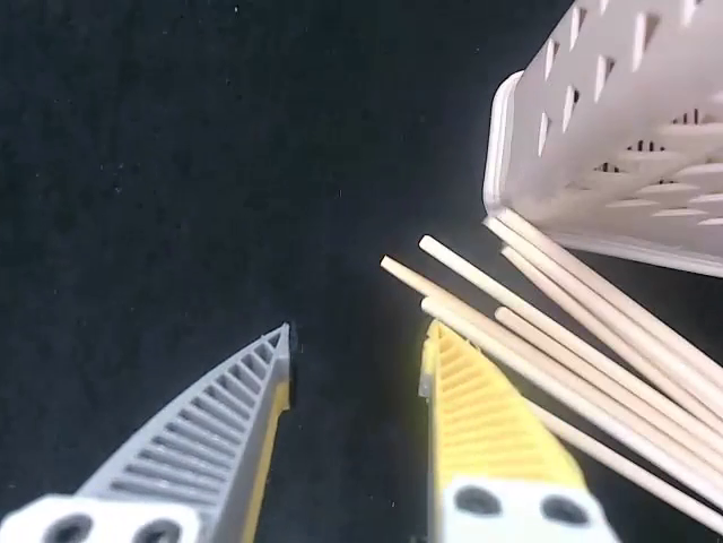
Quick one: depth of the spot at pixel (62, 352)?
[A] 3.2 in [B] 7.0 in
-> [B]
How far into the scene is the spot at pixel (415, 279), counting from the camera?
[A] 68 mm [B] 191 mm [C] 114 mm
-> [B]
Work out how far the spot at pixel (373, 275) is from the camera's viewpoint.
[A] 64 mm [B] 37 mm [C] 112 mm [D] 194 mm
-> [D]
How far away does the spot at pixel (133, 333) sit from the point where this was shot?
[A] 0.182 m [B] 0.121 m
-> [A]
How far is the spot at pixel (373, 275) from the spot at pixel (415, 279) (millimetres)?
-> 16 mm.
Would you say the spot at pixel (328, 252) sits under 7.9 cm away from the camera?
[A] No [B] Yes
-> [A]
